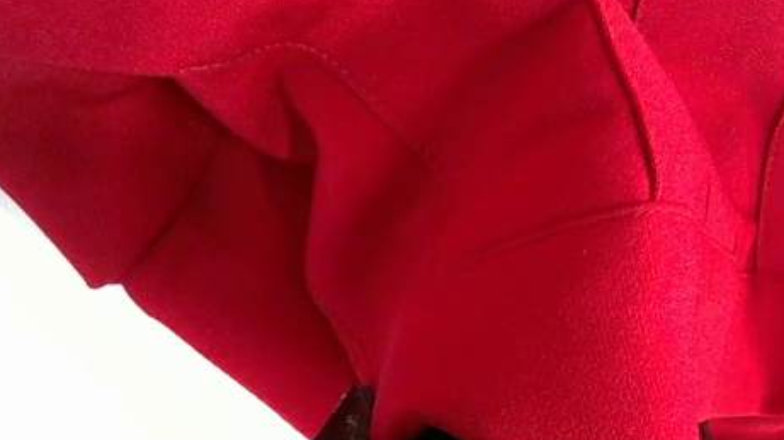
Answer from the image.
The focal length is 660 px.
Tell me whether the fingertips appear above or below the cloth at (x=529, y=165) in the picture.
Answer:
below
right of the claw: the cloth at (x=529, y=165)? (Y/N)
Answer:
Y
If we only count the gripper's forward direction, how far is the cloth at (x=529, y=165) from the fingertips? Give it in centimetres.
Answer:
1.4 cm
